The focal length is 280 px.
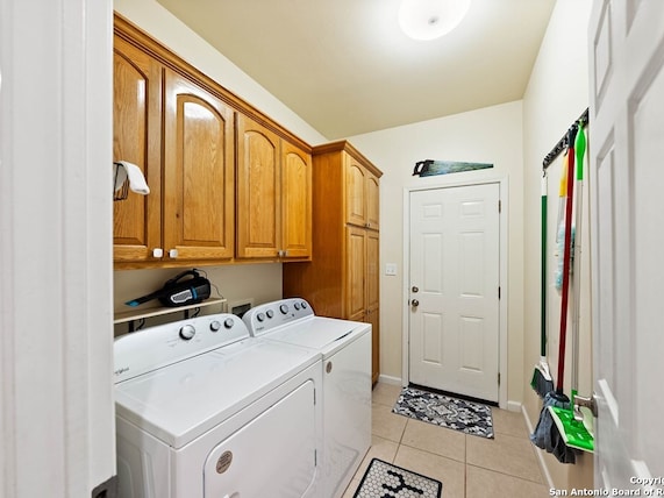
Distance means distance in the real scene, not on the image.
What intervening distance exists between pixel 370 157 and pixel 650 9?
105 inches

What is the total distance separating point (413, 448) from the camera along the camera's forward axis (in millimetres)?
1941

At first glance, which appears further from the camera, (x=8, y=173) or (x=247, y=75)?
(x=247, y=75)

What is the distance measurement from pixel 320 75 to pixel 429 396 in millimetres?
2953

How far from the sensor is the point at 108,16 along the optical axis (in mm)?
467

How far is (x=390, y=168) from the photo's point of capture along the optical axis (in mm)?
2912

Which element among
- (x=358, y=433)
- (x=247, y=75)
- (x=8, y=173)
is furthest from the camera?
(x=247, y=75)

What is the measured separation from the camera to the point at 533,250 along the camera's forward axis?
6.55 ft

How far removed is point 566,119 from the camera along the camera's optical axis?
1.34 metres

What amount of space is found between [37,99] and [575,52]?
1865 mm

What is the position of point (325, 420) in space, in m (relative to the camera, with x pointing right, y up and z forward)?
(-0.03, -0.87, 1.40)

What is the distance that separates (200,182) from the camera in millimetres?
1365

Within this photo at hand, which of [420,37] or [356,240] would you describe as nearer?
[420,37]

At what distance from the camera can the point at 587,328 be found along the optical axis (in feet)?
3.58

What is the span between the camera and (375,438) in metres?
2.05

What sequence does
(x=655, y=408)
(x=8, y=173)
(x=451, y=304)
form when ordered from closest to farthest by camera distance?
(x=8, y=173) → (x=655, y=408) → (x=451, y=304)

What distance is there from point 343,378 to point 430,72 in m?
2.18

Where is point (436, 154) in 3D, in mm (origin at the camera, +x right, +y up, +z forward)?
(1028, 926, 2692)

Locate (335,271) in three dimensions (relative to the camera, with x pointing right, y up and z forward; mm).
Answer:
(32, -178, 2176)

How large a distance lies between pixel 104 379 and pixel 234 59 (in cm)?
214

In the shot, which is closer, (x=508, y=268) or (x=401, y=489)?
(x=401, y=489)

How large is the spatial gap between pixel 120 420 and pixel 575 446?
5.10 ft

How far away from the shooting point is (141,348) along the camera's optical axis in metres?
1.18
